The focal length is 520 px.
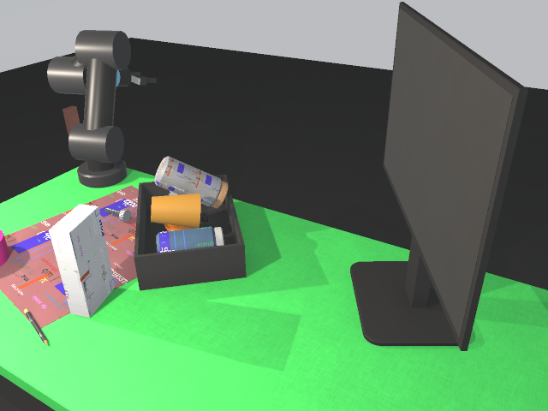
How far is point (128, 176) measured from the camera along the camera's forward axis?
1376mm

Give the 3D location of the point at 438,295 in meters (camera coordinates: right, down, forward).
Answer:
(0.224, 0.123, 0.713)

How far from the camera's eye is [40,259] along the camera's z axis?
3.429 feet

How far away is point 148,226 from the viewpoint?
45.20 inches

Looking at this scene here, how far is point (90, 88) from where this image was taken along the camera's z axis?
1284 millimetres

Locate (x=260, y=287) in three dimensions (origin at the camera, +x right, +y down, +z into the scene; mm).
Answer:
(-25, 152, 963)

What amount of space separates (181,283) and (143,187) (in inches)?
12.10

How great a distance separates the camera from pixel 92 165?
4.322ft

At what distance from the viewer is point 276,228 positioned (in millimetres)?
1143

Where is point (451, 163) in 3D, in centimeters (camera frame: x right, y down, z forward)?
(22.2, -5.3, 65.4)

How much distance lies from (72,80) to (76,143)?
16.7 cm

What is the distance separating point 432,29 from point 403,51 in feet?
0.546

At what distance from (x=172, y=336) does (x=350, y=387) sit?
29.9 cm

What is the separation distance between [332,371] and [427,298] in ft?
0.719

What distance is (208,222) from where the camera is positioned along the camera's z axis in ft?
3.810

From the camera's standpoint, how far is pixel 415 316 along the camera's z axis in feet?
2.876

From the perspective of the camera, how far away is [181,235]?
0.988 m

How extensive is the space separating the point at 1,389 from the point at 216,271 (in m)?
1.255
